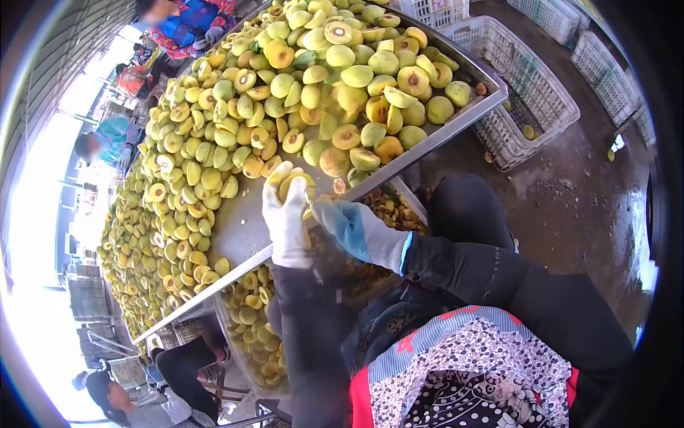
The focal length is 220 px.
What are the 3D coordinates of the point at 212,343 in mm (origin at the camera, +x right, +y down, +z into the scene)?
(-675, 755, 949)

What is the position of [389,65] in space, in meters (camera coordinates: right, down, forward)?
(0.114, -0.279, 0.341)

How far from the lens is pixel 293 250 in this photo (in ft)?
1.028

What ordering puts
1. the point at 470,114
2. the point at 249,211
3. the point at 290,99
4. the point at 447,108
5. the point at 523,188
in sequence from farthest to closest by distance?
1. the point at 523,188
2. the point at 249,211
3. the point at 290,99
4. the point at 447,108
5. the point at 470,114

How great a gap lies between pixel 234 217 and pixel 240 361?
59.7cm

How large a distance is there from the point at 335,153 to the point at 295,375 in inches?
15.96

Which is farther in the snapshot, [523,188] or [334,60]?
[523,188]

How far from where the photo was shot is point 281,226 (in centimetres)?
31.5

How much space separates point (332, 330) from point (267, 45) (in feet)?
2.009

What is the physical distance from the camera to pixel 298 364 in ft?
0.921

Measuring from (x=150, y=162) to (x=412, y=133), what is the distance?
2.340 feet

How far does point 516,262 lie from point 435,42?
19.77 inches

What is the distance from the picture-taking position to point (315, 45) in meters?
0.367

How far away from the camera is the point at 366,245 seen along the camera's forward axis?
0.911 ft

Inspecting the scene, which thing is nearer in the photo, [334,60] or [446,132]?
[446,132]

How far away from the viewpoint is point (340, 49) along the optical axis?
1.144ft

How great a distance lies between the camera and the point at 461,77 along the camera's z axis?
1.185 ft

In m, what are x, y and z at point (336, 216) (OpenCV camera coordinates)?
(0.007, 0.007, 0.287)

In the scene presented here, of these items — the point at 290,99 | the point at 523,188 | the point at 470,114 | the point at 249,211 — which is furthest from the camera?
the point at 523,188

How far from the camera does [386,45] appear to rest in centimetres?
32.9

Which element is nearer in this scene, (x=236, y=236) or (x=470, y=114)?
(x=470, y=114)

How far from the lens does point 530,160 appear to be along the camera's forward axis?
2.009 feet

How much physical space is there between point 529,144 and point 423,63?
0.401m
